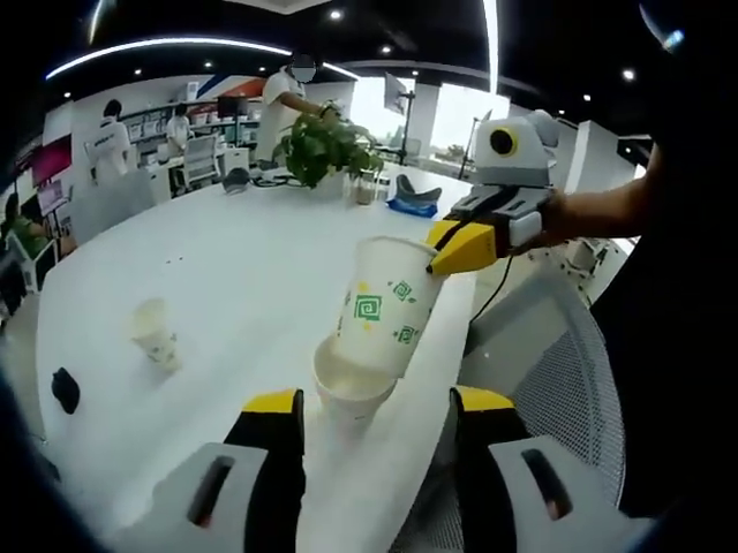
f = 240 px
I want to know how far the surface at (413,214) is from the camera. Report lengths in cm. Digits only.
81.8
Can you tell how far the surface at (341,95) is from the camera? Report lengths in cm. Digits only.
499.2
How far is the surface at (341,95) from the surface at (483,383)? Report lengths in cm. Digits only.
681.2
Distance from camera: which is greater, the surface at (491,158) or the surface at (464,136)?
surface at (464,136)
